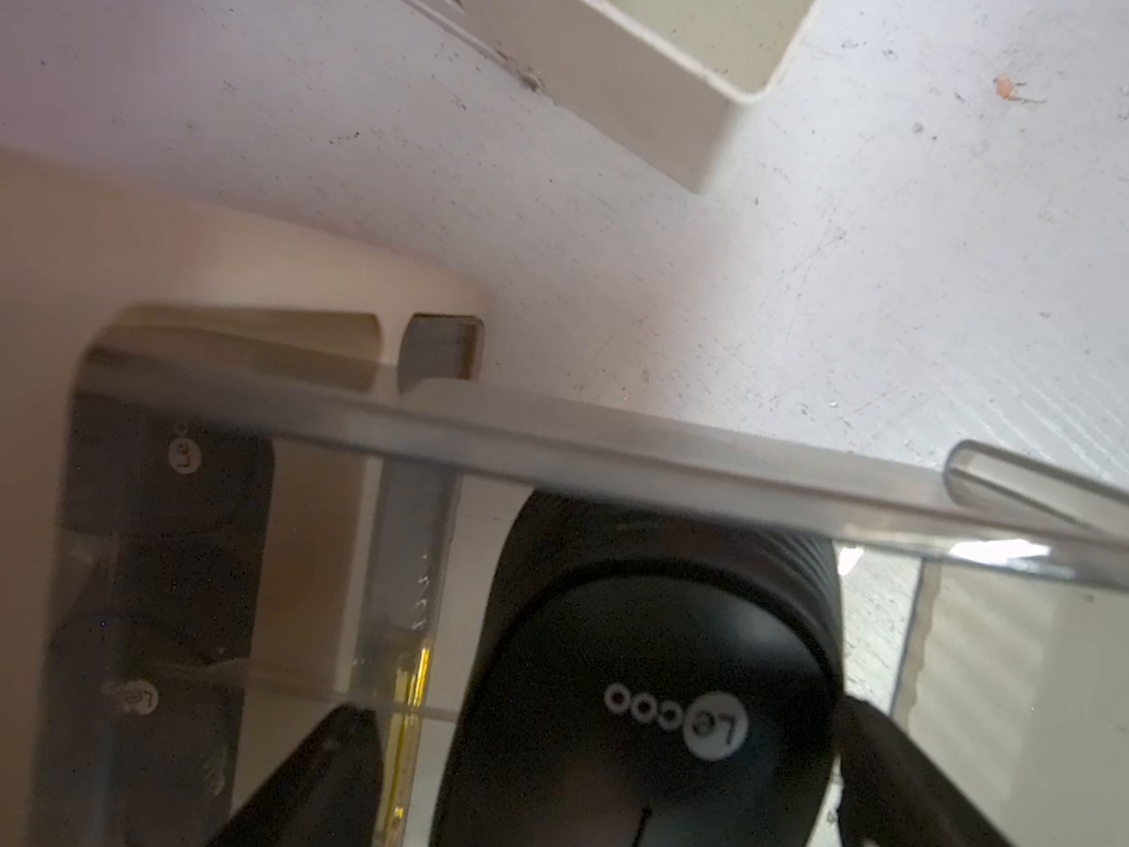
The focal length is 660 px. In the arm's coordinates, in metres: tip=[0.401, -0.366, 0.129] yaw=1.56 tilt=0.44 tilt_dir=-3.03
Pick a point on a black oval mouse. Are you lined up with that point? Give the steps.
Black oval mouse: pixel (633, 774)
Where the gripper would land: (598, 746)
Gap right in the image ≈ 0.005 m
Gap up in the image ≈ -0.001 m
Image right, in the arm's axes = (cos(yaw), sin(yaw)) = (cos(1.56), sin(1.56)) = (0.011, 1.000)
Image up, in the arm's axes = (-sin(yaw), cos(yaw)) = (-1.000, 0.011)
Move = gap right * image right + gap up * image up = 0.005 * (0.011, 1.000) + (-0.001) * (-1.000, 0.011) = (0.001, 0.005) m
Goal = tip + move = (0.401, -0.366) + (0.001, 0.005) = (0.402, -0.361) m
Length of the move = sqrt(0.001^2 + 0.005^2) = 0.005 m
Lined up (within 0.02 m)? 0.005 < 0.02, so yes
